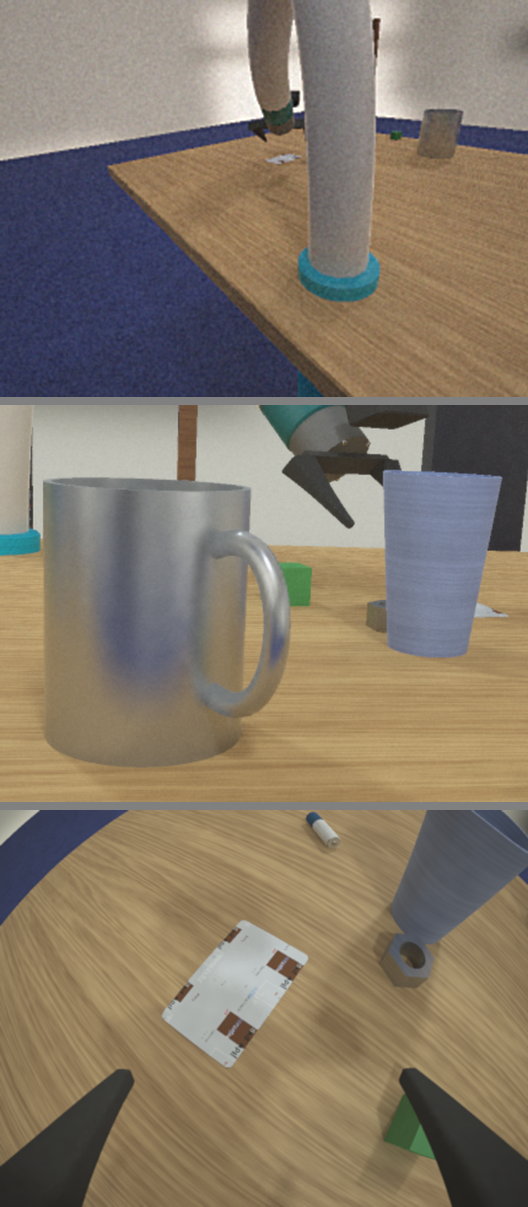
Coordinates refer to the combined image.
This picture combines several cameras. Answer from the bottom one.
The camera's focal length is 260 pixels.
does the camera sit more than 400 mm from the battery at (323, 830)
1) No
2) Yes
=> 1
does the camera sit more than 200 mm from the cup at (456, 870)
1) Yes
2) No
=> 2
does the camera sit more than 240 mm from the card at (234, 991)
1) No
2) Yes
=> 1
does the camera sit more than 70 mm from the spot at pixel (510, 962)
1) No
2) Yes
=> 2
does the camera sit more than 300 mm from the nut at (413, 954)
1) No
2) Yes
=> 1
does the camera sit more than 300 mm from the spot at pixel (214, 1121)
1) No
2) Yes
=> 1
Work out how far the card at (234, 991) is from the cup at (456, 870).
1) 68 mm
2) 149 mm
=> 2
